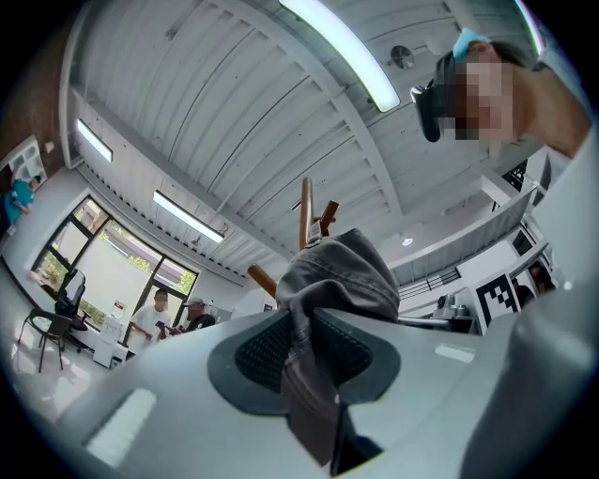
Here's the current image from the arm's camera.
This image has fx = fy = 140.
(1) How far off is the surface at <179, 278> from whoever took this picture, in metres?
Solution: 2.77 metres
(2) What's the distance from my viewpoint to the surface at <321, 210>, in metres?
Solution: 2.01 metres
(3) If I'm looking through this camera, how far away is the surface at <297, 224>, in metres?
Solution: 2.24 metres
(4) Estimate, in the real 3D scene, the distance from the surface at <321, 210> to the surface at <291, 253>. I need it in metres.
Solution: 1.17 metres
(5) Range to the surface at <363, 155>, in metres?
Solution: 1.38 metres
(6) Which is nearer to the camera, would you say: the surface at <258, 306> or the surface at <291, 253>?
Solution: the surface at <291, 253>
